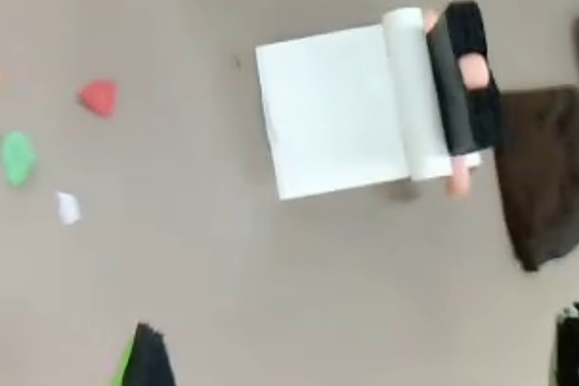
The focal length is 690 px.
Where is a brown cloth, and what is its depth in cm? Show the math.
Position in the image: (553, 213)
Edges: (531, 91), (560, 257)
Size in pixels = sqrt((560 - 531)**2 + (257 - 91)**2) = 169 px
Physical size ~ 16.3 cm
Depth = focal length * physical size / size in pixels = 690 * 16.3 / 169 = 66.6 cm
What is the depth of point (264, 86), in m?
0.452
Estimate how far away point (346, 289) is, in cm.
46.4
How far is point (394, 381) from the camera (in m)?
0.475
